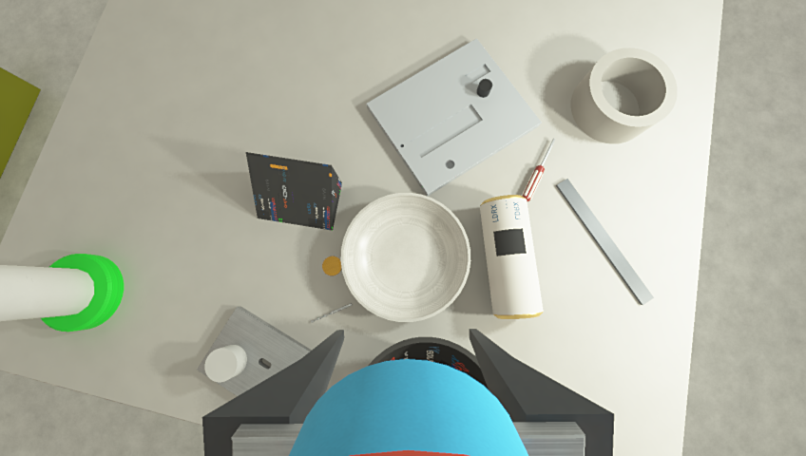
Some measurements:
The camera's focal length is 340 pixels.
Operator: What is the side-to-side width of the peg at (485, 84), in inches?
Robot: 0.7 inches
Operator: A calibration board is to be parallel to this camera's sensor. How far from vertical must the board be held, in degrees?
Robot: 80 degrees
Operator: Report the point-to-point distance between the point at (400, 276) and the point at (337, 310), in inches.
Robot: 3.3 inches
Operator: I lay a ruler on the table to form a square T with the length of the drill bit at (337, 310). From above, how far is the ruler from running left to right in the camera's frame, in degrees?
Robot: 70 degrees
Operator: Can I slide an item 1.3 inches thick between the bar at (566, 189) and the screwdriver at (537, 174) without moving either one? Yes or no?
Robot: No
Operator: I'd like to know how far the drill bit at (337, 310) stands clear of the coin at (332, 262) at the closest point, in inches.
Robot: 1.5 inches
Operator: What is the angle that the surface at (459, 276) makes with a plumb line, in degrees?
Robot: 39 degrees
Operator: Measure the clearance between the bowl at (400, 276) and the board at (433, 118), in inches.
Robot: 0.7 inches
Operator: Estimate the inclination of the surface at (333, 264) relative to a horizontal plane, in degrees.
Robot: 0 degrees
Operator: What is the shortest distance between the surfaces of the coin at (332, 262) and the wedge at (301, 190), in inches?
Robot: 1.2 inches
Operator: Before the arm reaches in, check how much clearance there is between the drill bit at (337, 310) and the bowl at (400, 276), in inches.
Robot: 1.0 inches
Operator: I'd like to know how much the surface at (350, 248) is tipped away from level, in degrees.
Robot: 52 degrees
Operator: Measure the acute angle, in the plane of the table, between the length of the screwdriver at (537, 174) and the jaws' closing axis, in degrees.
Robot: 62 degrees
